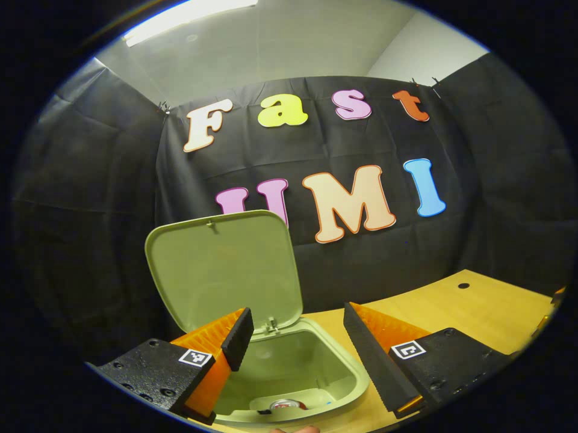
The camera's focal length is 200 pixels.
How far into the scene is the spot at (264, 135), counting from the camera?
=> 71.2 centimeters
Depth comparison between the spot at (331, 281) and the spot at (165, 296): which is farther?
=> the spot at (331, 281)
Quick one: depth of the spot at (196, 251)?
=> 19.4 centimeters
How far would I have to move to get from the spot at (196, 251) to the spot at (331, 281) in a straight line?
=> 58.2 centimeters
